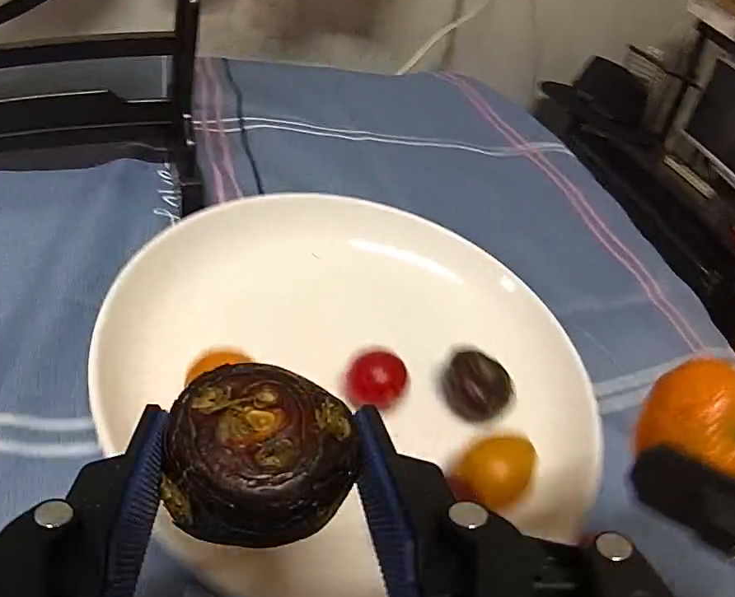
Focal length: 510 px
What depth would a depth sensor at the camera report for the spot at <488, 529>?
7.7 cm
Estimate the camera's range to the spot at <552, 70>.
122.4 cm
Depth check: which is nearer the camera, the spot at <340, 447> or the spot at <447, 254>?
the spot at <340, 447>
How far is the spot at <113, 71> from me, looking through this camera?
44.9 cm
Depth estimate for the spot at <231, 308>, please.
26.4 cm
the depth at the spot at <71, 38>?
26.7 cm
